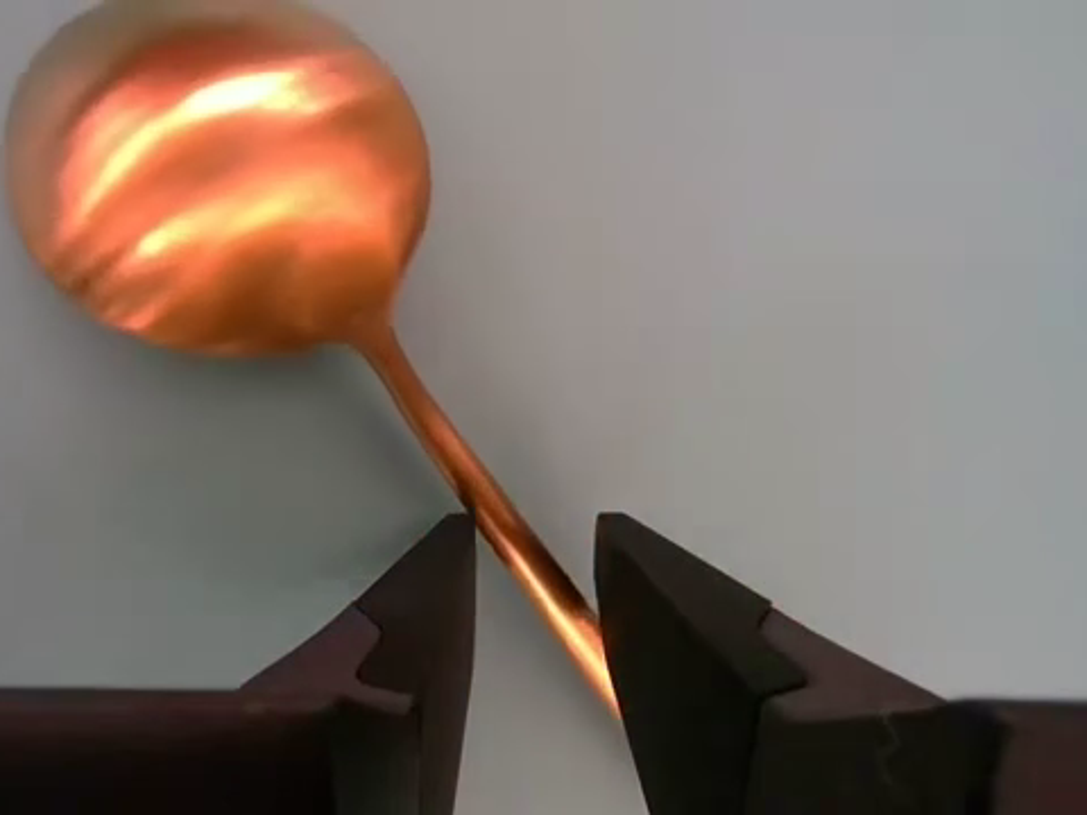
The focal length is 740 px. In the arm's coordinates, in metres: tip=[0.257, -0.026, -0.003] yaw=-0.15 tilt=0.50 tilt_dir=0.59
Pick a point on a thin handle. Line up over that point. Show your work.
Thin handle: pixel (526, 555)
Where the gripper would land: (531, 543)
Offset right in the picture: about -0.004 m
Offset up in the picture: about -0.001 m
Picture right, in the arm's axes = (cos(yaw), sin(yaw)) = (cos(-0.15), sin(-0.15)) = (0.989, -0.149)
Picture up, in the arm's axes = (-sin(yaw), cos(yaw)) = (0.149, 0.989)
Move = offset right * picture right + offset up * picture up = -0.004 * (0.989, -0.149) + (-0.001) * (0.149, 0.989) = (-0.004, 0.000) m
Target = tip + move = (0.257, -0.026) + (-0.004, 0.000) = (0.253, -0.026) m
Distance to move = sqrt((-0.004)^2 + 0.000^2) = 0.004 m
Lined up to begin with (within 0.02 m)? 0.004 < 0.02, so yes
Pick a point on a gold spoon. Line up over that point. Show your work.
Gold spoon: pixel (218, 179)
Where the gripper would land: (531, 543)
Offset right in the picture: about -0.045 m
Offset up in the picture: about 0.046 m
Picture right, in the arm's axes = (cos(yaw), sin(yaw)) = (cos(-0.15), sin(-0.15)) = (0.989, -0.149)
Picture up, in the arm's axes = (-sin(yaw), cos(yaw)) = (0.149, 0.989)
Move = offset right * picture right + offset up * picture up = -0.045 * (0.989, -0.149) + 0.046 * (0.149, 0.989) = (-0.038, 0.052) m
Target = tip + move = (0.257, -0.026) + (-0.038, 0.052) = (0.219, 0.026) m
Distance to move = sqrt((-0.038)^2 + 0.052^2) = 0.064 m
Lined up to begin with (within 0.02 m)? 0.064 >= 0.02, so no
